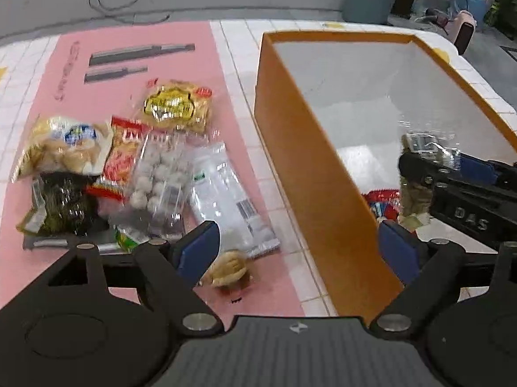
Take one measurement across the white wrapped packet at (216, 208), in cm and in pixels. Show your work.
Physical size ≈ 5.3 cm
Edge pixels: (197, 220), (246, 192)
Apparent size = √((246 - 197)² + (220 - 192)²) = 56 px
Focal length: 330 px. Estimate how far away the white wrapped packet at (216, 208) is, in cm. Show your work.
Depth = focal length · physical size / apparent size = 330 · 5.3 / 56 = 31.2 cm
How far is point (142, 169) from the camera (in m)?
0.277
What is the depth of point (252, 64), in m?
0.480
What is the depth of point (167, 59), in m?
0.454
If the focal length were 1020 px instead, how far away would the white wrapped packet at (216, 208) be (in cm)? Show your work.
Depth = focal length · physical size / apparent size = 1020 · 5.3 / 56 = 96.5 cm
